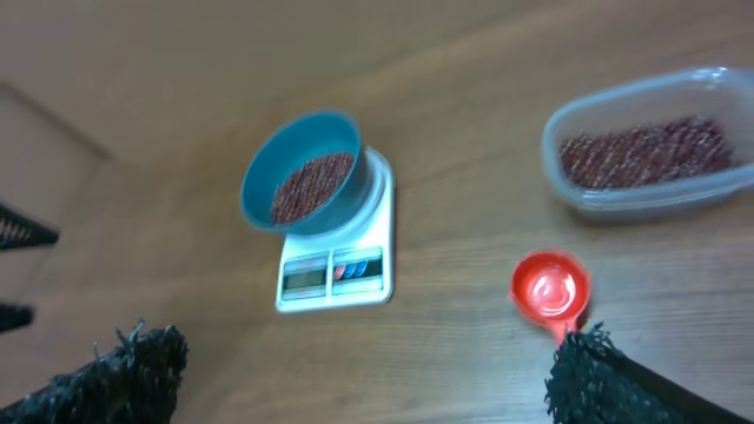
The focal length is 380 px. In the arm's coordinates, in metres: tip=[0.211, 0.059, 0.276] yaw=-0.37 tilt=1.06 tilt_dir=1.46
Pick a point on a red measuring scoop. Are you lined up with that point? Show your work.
Red measuring scoop: at (550, 286)
Where the gripper would land if lowered vertically: below the image
Gap right in the image ≈ 0.049 m
Gap up in the image ≈ 0.106 m
Image right, in the arm's axes = (cos(yaw), sin(yaw)) = (cos(-0.37), sin(-0.37)) = (0.932, -0.362)
Image up, in the arm's axes = (-sin(yaw), cos(yaw)) = (0.362, 0.932)
Move = gap right * image right + gap up * image up = 0.049 * (0.932, -0.362) + 0.106 * (0.362, 0.932) = (0.084, 0.081) m
Target = tip + move = (0.211, 0.059) + (0.084, 0.081) = (0.295, 0.140) m
Length of the move = sqrt(0.084^2 + 0.081^2) = 0.117 m
Lined up (within 0.02 m)? 0.117 >= 0.02, so no
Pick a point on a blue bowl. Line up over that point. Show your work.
Blue bowl: at (321, 134)
Where the gripper would land if lowered vertically: below the image
Gap right in the image ≈ -0.182 m
Gap up in the image ≈ 0.339 m
Image right, in the arm's axes = (cos(yaw), sin(yaw)) = (cos(-0.37), sin(-0.37)) = (0.932, -0.362)
Image up, in the arm's axes = (-sin(yaw), cos(yaw)) = (0.362, 0.932)
Move = gap right * image right + gap up * image up = -0.182 * (0.932, -0.362) + 0.339 * (0.362, 0.932) = (-0.047, 0.382) m
Target = tip + move = (0.211, 0.059) + (-0.047, 0.382) = (0.164, 0.441) m
Length of the move = sqrt((-0.047)^2 + 0.382^2) = 0.385 m
Lined up before moving (within 0.02 m)? 0.385 >= 0.02, so no
